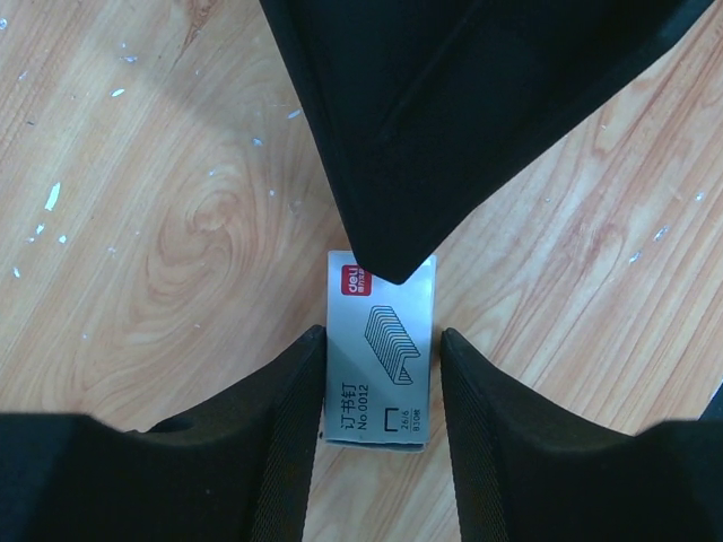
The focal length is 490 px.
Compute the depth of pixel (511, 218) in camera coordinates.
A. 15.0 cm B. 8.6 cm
A. 15.0 cm
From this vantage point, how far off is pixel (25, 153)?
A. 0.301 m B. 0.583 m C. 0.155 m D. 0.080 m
C. 0.155 m
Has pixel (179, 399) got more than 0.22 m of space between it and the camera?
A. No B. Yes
A. No
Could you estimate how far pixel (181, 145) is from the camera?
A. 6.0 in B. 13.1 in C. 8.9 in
A. 6.0 in
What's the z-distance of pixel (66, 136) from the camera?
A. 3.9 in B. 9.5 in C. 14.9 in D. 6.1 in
D. 6.1 in
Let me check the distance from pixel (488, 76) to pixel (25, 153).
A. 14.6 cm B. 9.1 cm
A. 14.6 cm
